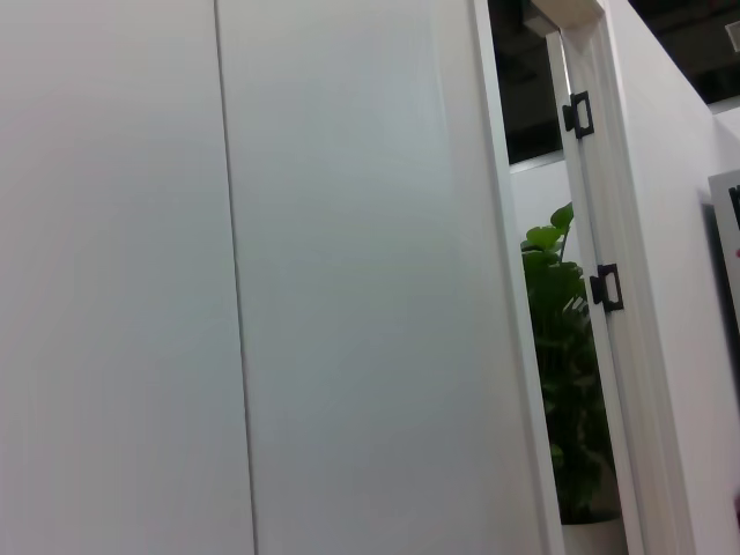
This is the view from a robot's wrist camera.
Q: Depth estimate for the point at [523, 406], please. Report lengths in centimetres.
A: 107.6 centimetres
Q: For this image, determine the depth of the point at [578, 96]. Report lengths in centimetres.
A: 185.3 centimetres
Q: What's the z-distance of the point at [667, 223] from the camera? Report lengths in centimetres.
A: 201.5 centimetres
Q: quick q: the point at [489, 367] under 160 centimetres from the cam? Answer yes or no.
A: yes
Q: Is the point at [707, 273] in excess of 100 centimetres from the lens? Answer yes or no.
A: yes
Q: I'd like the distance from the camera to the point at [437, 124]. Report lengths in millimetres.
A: 935 millimetres
